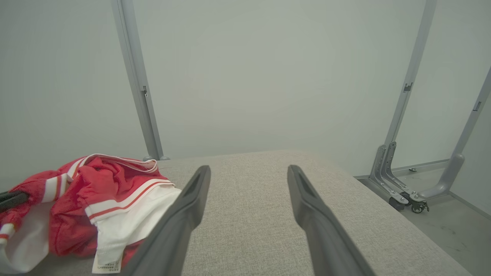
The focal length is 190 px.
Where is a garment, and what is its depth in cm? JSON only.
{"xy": [84, 199], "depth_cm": 18.2}
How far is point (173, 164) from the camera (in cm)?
41.3
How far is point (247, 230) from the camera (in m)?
0.240
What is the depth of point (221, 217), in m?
0.259
